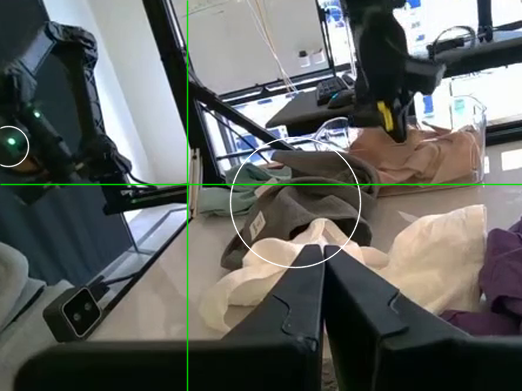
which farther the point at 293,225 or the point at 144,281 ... point at 144,281
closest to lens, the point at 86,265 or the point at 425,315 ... point at 425,315
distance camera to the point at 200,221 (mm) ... 690
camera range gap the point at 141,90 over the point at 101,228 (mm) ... 731
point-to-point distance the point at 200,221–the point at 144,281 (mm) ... 180
